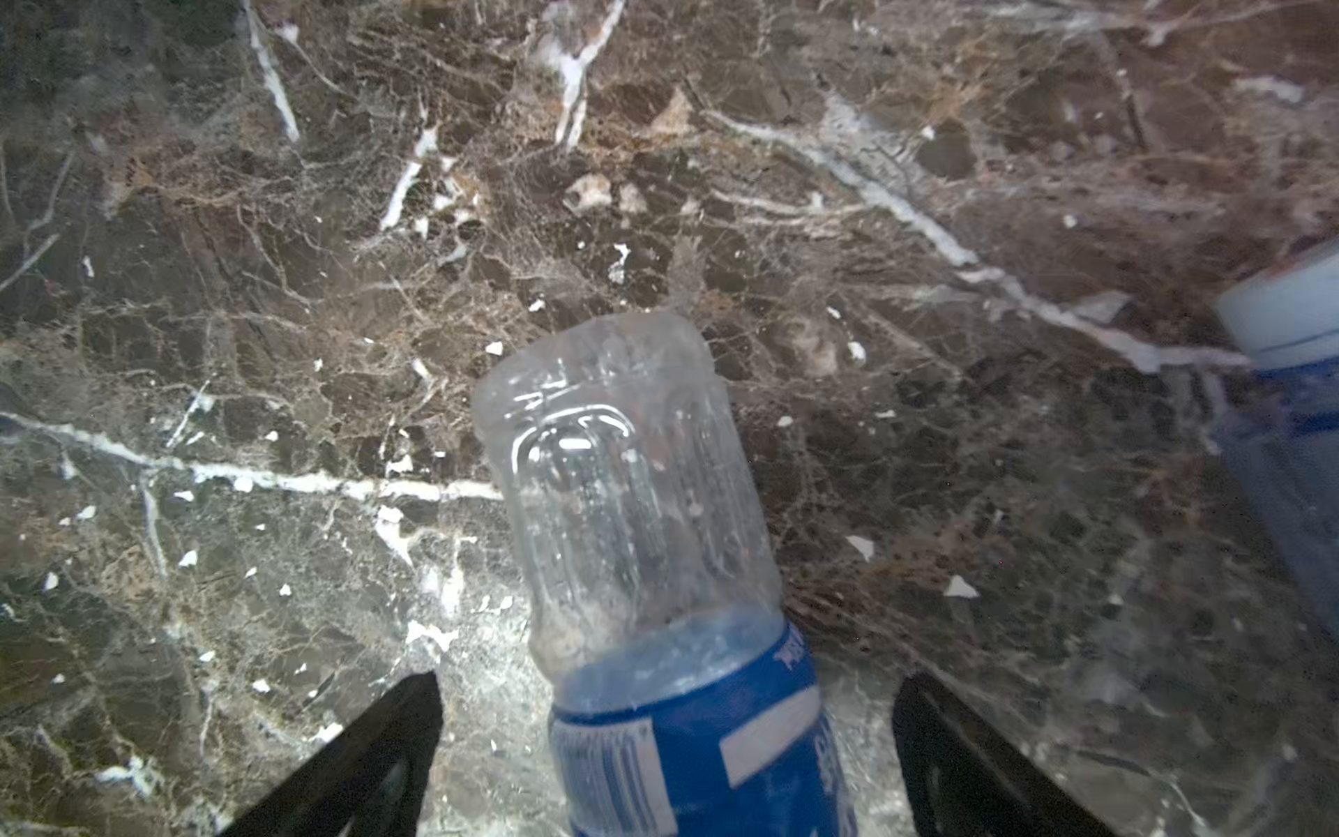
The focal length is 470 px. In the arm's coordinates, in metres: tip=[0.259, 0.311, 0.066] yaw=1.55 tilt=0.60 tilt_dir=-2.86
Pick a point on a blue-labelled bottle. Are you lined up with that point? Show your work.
Blue-labelled bottle: at (690, 736)
Where the gripper would land if lowered vertically: (658, 702)
Error right in the picture ≈ 0.007 m
Error up in the picture ≈ -0.003 m
Picture right, in the arm's axes = (cos(yaw), sin(yaw)) = (cos(1.55), sin(1.55)) = (0.021, 1.000)
Picture up, in the arm's axes = (-sin(yaw), cos(yaw)) = (-1.000, 0.021)
Move = error right · picture right + error up · picture up = 0.007 · (0.021, 1.000) + (-0.003) · (-1.000, 0.021) = (0.003, 0.007) m
Target = tip + move = (0.259, 0.311) + (0.003, 0.007) = (0.262, 0.318) m
Distance to move = √(0.003² + 0.007²) = 0.008 m
Lined up (within 0.02 m)? 0.008 < 0.02, so yes
